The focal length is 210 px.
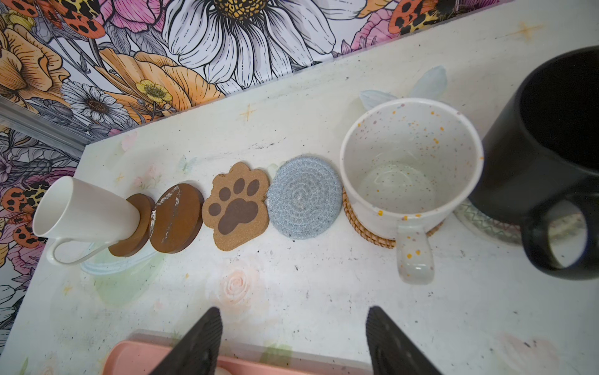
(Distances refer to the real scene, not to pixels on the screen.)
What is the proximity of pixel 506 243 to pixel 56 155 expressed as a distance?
93.2 cm

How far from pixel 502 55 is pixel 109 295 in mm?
646

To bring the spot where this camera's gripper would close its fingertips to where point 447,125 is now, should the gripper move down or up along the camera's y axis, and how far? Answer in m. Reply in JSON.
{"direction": "up", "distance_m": 0.100}

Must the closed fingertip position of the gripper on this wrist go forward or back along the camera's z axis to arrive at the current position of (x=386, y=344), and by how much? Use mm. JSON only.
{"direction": "back", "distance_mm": 21}

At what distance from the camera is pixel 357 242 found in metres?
0.238

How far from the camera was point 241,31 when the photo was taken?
331 millimetres

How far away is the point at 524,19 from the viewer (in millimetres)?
250

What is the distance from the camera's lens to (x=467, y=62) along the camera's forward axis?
0.258m

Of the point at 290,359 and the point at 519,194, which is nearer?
the point at 519,194

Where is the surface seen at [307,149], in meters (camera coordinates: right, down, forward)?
(0.020, -0.065, 0.303)

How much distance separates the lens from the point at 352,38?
0.337 metres

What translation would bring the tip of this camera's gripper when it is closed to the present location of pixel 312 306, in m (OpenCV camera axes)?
(0.022, 0.062, 0.139)

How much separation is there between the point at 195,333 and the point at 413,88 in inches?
12.95

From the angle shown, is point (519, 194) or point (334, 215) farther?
point (334, 215)

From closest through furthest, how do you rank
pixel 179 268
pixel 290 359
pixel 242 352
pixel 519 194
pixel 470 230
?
pixel 519 194
pixel 470 230
pixel 290 359
pixel 242 352
pixel 179 268

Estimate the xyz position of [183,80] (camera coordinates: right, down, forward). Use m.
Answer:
(-0.219, -0.220, 0.417)

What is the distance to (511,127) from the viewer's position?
133mm

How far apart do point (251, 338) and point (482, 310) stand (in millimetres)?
231

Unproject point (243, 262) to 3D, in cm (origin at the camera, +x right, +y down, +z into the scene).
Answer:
(-6.7, 8.0, 28.2)

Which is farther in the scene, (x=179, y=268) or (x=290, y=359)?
(x=179, y=268)

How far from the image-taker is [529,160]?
0.127 metres

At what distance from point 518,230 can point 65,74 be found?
0.733 m

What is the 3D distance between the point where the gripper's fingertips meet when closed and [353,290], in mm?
150

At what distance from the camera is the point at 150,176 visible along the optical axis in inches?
16.60

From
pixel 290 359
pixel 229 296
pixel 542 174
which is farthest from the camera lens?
pixel 229 296

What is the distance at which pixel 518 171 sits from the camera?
0.139 metres

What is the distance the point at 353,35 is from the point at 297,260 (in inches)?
13.14
